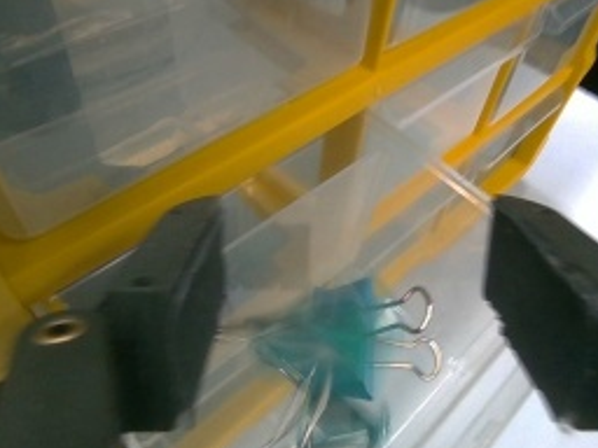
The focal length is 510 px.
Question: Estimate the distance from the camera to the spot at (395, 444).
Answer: Approx. 300mm

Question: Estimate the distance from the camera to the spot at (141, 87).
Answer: Approx. 107mm

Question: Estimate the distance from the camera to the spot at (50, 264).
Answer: Approx. 108mm

